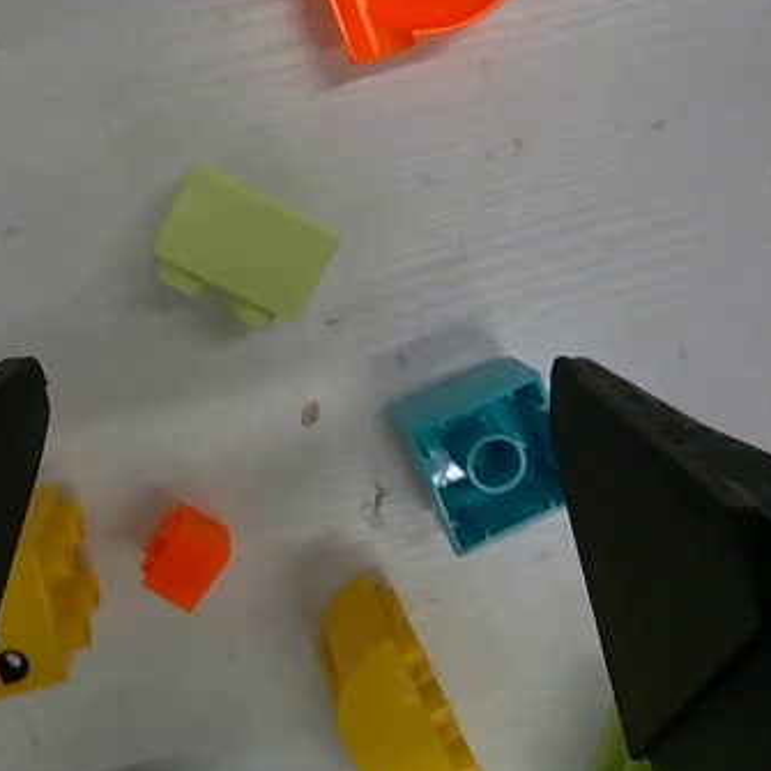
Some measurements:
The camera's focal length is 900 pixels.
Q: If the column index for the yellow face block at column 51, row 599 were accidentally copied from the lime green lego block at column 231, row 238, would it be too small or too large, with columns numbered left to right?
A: too large
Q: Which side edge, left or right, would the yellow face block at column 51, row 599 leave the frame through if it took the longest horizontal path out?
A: right
